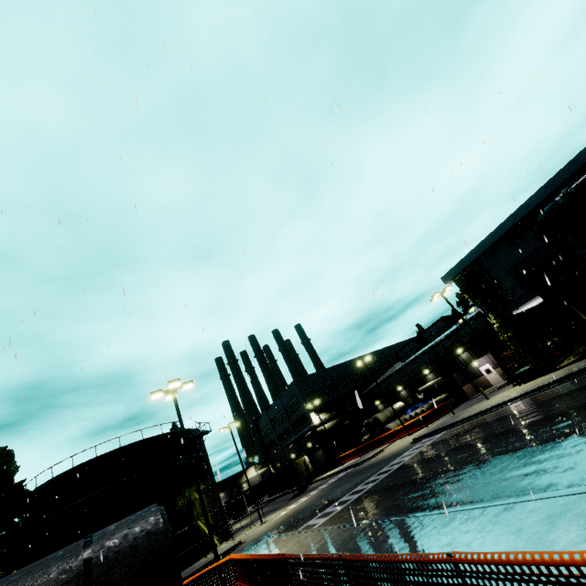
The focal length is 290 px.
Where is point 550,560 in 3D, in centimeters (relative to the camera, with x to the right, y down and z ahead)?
(259, 269, 294)

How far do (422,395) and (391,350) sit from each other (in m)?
31.5

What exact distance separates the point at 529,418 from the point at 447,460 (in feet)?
14.6

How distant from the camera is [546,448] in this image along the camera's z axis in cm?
983

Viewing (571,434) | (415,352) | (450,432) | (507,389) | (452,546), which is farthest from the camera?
(415,352)

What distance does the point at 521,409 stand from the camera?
17125 mm

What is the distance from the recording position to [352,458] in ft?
141

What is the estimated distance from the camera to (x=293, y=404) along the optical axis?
5412 centimetres

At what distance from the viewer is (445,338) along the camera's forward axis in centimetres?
3838

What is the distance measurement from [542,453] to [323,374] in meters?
47.4

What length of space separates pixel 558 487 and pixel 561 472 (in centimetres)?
91

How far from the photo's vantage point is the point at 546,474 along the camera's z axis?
8078mm

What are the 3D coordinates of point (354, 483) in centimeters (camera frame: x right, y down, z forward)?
(497, 1536, 2358)

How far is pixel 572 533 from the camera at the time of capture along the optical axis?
496 centimetres

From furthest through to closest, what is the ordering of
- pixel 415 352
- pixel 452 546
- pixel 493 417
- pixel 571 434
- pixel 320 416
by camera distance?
pixel 320 416, pixel 415 352, pixel 493 417, pixel 571 434, pixel 452 546

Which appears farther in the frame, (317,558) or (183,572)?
(183,572)

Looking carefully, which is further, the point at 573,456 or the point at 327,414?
the point at 327,414

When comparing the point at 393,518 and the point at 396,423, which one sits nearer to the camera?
the point at 393,518

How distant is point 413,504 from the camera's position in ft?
38.0

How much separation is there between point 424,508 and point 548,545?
6492 mm

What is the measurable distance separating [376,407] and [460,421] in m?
27.5

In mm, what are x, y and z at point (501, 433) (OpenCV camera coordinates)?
(10342, 6978, 14547)

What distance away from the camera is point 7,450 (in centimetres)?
2844
